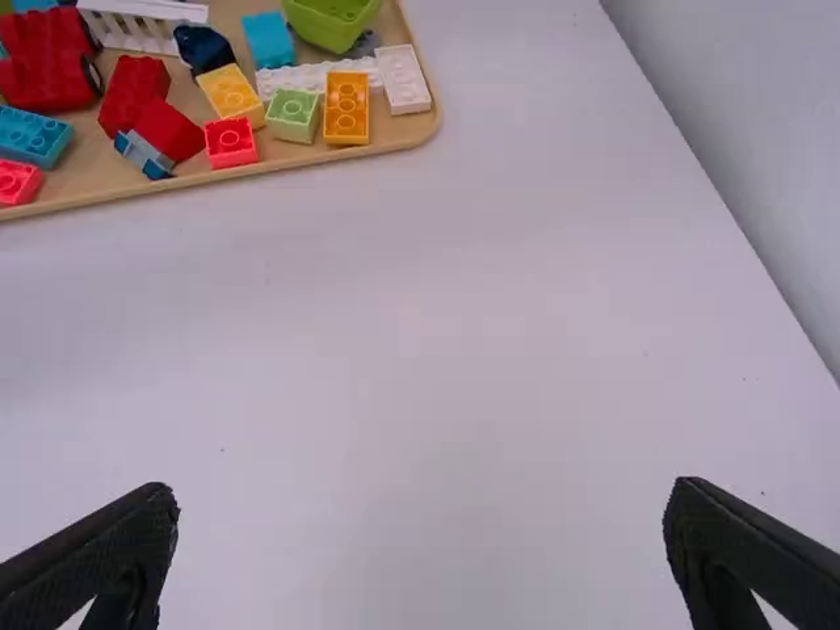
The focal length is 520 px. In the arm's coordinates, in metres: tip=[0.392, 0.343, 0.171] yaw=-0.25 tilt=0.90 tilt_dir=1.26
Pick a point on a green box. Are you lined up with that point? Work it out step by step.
Green box: at (293, 117)
Where the gripper would land if it went straight down: (399, 549)
Offset right in the image ≈ -0.082 m
Offset up in the image ≈ 0.287 m
Image right, in the arm's axes = (cos(yaw), sin(yaw)) = (cos(-0.25), sin(-0.25)) = (0.969, -0.247)
Image up, in the arm's axes = (-sin(yaw), cos(yaw)) = (0.247, 0.969)
Move = offset right · image right + offset up · image up = -0.082 · (0.969, -0.247) + 0.287 · (0.247, 0.969) = (-0.009, 0.298) m
Goal = tip + move = (0.392, 0.343) + (-0.009, 0.298) = (0.383, 0.641) m
Length of the move = √((-0.009)² + 0.298²) = 0.298 m
Lined up (within 0.02 m)? 0.298 ≥ 0.02, so no
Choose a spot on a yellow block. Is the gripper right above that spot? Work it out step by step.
Yellow block: at (226, 85)
Where the gripper would land if it went straight down: (399, 549)
Offset right in the image ≈ -0.133 m
Offset up in the image ≈ 0.311 m
Image right, in the arm's axes = (cos(yaw), sin(yaw)) = (cos(-0.25), sin(-0.25)) = (0.969, -0.247)
Image up, in the arm's axes = (-sin(yaw), cos(yaw)) = (0.247, 0.969)
Move = offset right · image right + offset up · image up = -0.133 · (0.969, -0.247) + 0.311 · (0.247, 0.969) = (-0.052, 0.334) m
Goal = tip + move = (0.392, 0.343) + (-0.052, 0.334) = (0.340, 0.677) m
Length of the move = √((-0.052)² + 0.334²) = 0.338 m
Lined up (within 0.02 m)? 0.338 ≥ 0.02, so no
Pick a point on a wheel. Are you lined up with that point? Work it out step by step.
Wheel: at (92, 72)
Where the gripper would land if it went straight down: (399, 549)
Offset right in the image ≈ -0.237 m
Offset up in the image ≈ 0.326 m
Image right, in the arm's axes = (cos(yaw), sin(yaw)) = (cos(-0.25), sin(-0.25)) = (0.969, -0.247)
Image up, in the arm's axes = (-sin(yaw), cos(yaw)) = (0.247, 0.969)
Move = offset right · image right + offset up · image up = -0.237 · (0.969, -0.247) + 0.326 · (0.247, 0.969) = (-0.149, 0.374) m
Goal = tip + move = (0.392, 0.343) + (-0.149, 0.374) = (0.243, 0.717) m
Length of the move = √((-0.149)² + 0.374²) = 0.403 m
Lined up (within 0.02 m)? 0.403 ≥ 0.02, so no
